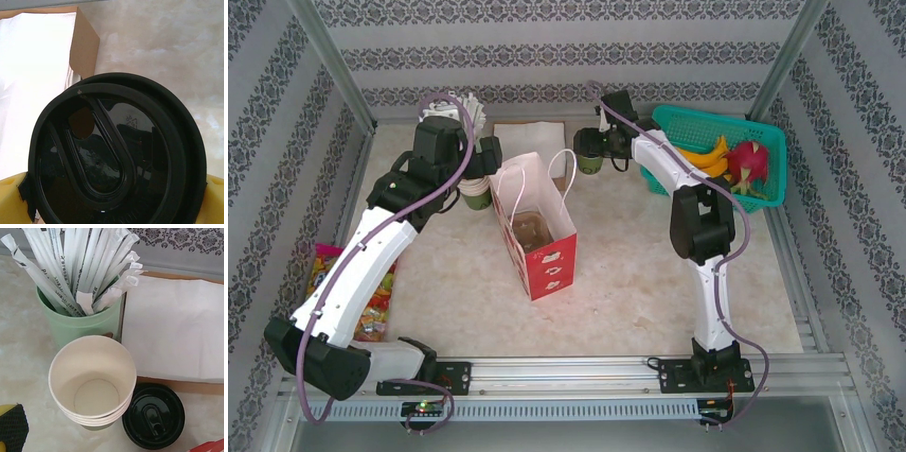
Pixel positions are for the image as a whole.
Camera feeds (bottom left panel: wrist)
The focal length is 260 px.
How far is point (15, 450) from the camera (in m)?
0.089
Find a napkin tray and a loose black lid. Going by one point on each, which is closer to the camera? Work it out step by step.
Napkin tray: at (182, 326), depth ≈ 44.7 cm
Loose black lid: at (154, 415), depth ≈ 38.5 cm
Comparison: 38.5 < 44.7
Closer: loose black lid
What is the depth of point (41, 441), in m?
0.362
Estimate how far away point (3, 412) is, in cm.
8.3
